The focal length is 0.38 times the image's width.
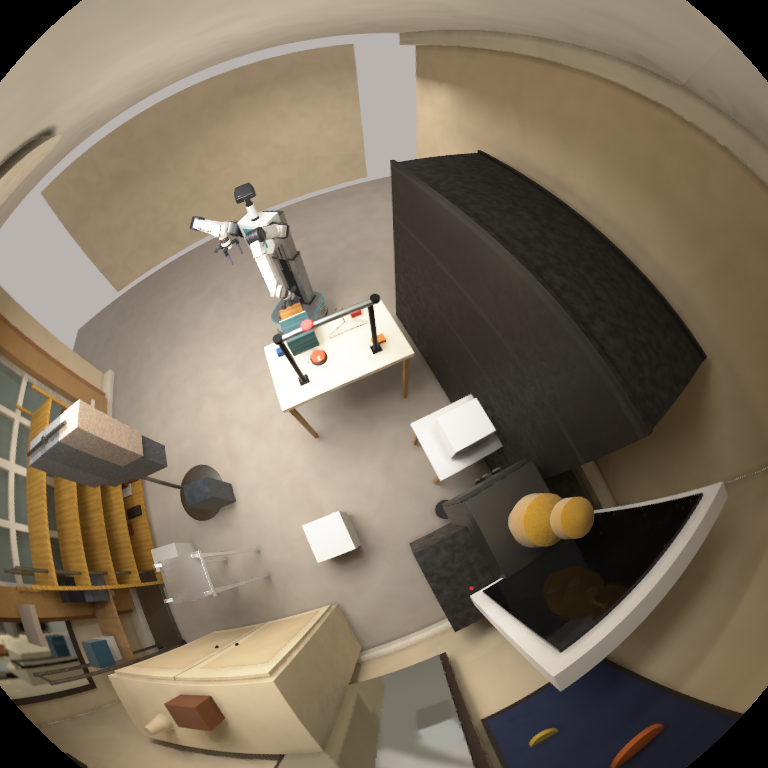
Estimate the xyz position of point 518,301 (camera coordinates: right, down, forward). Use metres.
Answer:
(0.595, -0.365, 1.175)

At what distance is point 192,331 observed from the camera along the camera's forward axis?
3200mm

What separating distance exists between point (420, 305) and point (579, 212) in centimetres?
142.2

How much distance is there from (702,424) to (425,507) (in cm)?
213.2

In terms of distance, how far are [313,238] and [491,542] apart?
415.1 centimetres

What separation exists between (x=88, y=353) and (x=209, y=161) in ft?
12.617

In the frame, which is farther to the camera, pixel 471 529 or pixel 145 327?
pixel 145 327

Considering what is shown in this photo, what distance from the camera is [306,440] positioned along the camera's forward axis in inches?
99.49

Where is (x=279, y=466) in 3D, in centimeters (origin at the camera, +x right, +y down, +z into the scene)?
(-92.6, 73.1, 243.0)

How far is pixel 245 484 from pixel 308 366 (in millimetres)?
1334

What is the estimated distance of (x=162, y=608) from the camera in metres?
1.717

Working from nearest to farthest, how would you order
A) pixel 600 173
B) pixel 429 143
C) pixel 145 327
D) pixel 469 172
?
pixel 600 173
pixel 469 172
pixel 429 143
pixel 145 327

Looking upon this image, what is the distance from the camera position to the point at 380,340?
1.974m

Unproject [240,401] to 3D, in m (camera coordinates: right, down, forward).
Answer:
(-1.448, 0.177, 2.728)

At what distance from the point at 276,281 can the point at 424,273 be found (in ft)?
3.310

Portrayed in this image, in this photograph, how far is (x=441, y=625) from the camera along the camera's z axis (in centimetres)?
169.7

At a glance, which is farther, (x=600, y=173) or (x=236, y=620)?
(x=236, y=620)

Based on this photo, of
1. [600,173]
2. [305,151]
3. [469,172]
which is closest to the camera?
[600,173]

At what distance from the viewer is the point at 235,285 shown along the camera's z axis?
3494 millimetres

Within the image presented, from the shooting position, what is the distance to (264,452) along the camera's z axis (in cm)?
249.0

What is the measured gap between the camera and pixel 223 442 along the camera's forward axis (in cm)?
254.4

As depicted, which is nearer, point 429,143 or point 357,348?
point 357,348

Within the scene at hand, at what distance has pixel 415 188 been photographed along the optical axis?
1487mm
